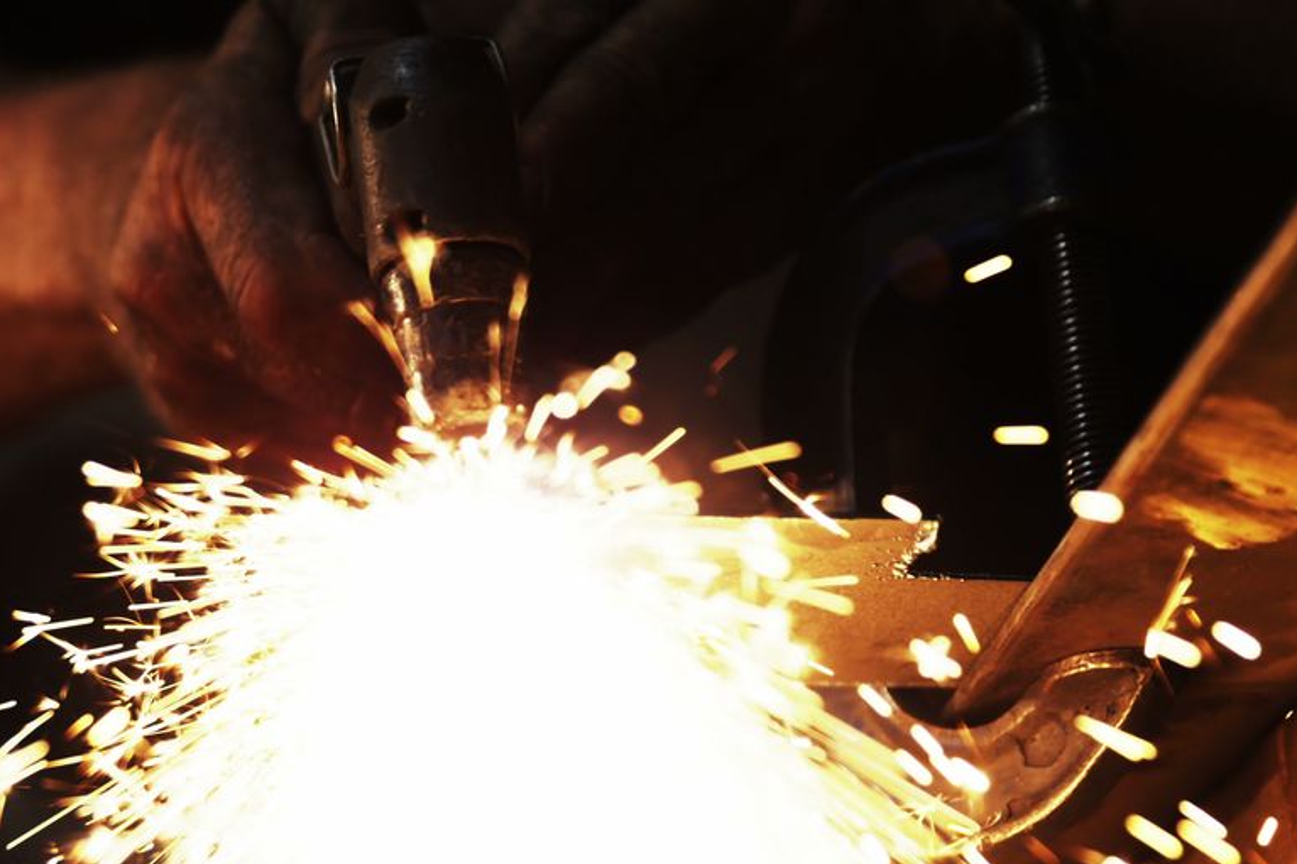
**Question:** I'm about to grab the torch nozzle. How wide is it (meters)? Tell me briefly.
**Answer:** Probably around 0.039 metres.

**Question:** Depth estimate for the torch nozzle, please. Answer in meters. Tell me briefly.
**Answer:** Roughly 0.435 metres.

